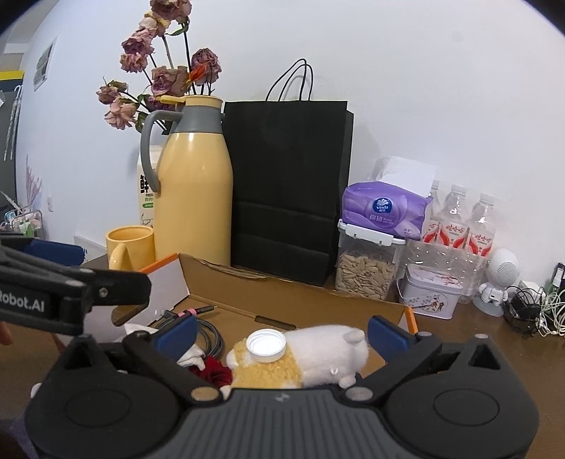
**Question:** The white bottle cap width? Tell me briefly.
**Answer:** Probably around 3.0 cm.

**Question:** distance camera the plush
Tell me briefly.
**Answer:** It's roughly 19.5 cm from the lens.

